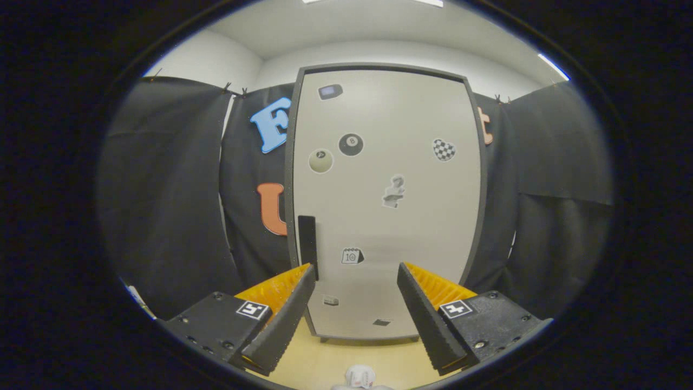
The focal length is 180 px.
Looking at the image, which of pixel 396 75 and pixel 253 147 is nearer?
pixel 396 75

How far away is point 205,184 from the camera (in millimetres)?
795

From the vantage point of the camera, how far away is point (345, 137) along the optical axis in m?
0.308

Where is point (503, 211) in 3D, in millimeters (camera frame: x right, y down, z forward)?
(990, 70, 840)

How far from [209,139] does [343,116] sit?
101.4 cm

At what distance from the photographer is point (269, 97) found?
913 mm

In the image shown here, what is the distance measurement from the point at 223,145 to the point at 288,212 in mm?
1043

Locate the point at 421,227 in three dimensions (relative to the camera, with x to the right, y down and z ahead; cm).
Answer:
(13.2, 5.6, 31.5)

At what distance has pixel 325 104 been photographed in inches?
11.95

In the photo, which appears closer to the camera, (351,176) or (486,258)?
(351,176)

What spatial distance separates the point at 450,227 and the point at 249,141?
117.2cm

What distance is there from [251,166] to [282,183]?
260 millimetres

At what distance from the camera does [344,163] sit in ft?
1.028

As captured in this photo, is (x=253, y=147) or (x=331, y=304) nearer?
(x=331, y=304)

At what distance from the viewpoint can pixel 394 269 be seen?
0.334 m

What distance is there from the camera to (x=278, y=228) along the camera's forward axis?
937 millimetres

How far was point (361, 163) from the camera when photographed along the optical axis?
1.020ft
